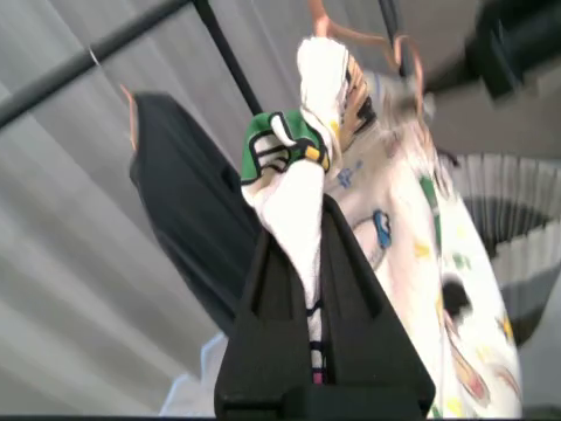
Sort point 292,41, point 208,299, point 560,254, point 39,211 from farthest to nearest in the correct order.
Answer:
point 292,41 → point 39,211 → point 560,254 → point 208,299

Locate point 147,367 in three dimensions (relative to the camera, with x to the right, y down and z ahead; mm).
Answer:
(-481, 573, 1352)

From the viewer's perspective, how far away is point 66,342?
1.132 metres

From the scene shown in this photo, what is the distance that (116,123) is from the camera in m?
1.110

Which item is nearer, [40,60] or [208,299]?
[208,299]

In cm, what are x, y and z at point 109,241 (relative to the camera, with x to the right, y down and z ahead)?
(-53.5, 9.9, 116.7)

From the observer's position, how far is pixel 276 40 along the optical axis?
54.69 inches

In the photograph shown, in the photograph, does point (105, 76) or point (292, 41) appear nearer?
point (105, 76)

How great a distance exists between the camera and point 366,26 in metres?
1.751

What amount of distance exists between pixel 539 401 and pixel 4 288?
1.421 meters

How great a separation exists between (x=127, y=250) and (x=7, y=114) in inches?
31.05

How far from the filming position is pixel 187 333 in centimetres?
144.0

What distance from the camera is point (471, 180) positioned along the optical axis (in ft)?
3.412

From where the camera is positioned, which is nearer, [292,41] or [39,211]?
[39,211]

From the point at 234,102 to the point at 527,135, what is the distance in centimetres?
115.6

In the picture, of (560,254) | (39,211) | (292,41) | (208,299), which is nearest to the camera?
(208,299)

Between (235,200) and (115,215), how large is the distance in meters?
0.564

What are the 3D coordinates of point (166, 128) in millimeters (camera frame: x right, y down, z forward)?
(-191, -138, 634)

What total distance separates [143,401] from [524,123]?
1789 mm

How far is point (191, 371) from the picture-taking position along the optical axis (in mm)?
1470

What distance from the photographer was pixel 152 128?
1.918 feet

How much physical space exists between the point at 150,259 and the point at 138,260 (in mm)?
40

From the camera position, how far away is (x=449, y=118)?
5.681 ft
